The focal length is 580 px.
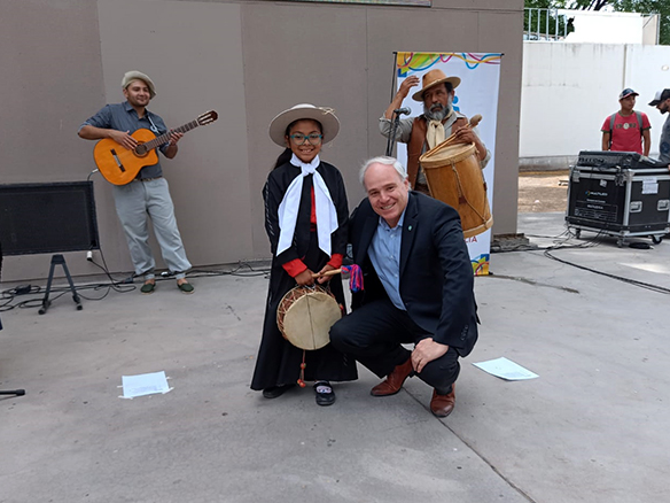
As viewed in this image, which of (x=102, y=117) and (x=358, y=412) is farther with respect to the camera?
(x=102, y=117)

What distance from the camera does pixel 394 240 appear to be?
2.88m

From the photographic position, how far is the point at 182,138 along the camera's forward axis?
5.75 m

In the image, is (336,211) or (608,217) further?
(608,217)

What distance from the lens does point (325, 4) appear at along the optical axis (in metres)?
5.96

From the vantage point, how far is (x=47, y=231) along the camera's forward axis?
5391 millimetres

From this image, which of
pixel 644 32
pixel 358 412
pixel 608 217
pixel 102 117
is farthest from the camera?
pixel 644 32

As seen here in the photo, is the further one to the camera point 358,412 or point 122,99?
point 122,99

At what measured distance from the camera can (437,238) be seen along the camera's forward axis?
2731 mm

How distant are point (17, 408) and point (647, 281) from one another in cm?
515

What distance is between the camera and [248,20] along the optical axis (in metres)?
5.77

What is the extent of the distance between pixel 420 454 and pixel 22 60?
4963 millimetres

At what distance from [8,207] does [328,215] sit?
3779 mm

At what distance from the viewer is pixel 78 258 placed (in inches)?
222

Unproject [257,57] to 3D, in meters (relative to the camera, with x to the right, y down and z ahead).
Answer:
(-0.78, -1.94, 5.85)

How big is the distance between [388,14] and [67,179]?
3668 millimetres

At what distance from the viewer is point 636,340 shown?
393 centimetres

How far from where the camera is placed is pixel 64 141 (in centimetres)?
545

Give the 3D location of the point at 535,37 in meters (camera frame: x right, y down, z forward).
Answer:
(7.61, -8.13, 22.17)

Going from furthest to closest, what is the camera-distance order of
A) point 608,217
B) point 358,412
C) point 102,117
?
1. point 608,217
2. point 102,117
3. point 358,412

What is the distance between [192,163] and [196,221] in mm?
580

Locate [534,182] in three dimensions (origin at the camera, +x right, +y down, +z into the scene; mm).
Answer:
(5467, -1906, 16017)

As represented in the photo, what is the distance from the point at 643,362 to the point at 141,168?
13.8ft
